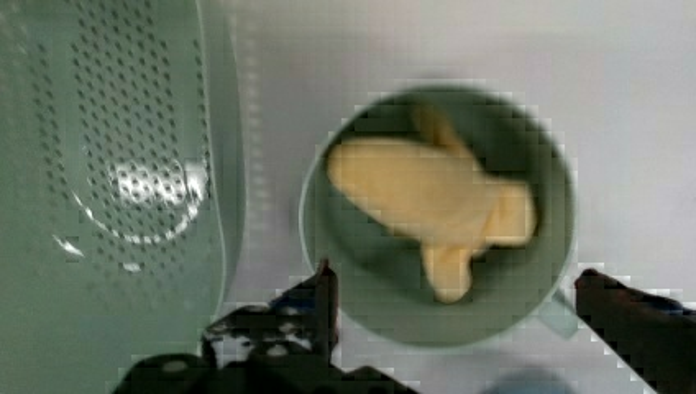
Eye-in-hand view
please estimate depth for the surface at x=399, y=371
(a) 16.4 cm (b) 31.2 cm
b
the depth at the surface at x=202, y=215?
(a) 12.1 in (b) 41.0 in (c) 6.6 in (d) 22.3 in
a
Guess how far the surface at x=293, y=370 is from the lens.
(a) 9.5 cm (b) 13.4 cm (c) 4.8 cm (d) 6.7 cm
a
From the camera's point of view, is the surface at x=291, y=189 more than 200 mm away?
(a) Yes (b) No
a
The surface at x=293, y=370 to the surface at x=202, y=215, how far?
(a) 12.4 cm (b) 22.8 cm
b
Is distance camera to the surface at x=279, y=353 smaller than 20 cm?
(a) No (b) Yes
b
